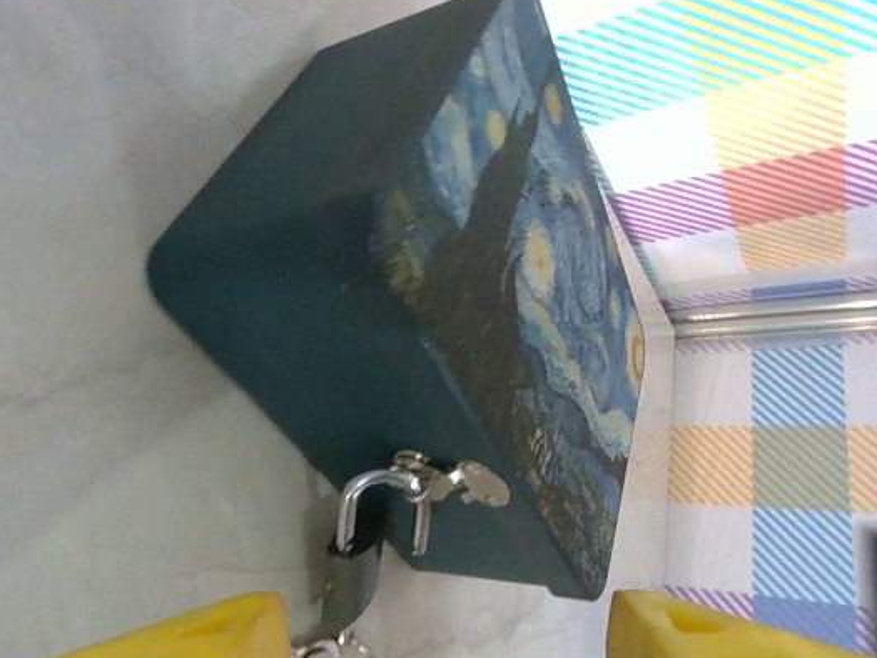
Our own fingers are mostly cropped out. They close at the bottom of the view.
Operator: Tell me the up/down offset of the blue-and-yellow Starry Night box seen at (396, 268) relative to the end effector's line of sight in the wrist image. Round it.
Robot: Up by 4 centimetres
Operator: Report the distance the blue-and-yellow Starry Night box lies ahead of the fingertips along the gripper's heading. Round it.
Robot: About 6 centimetres
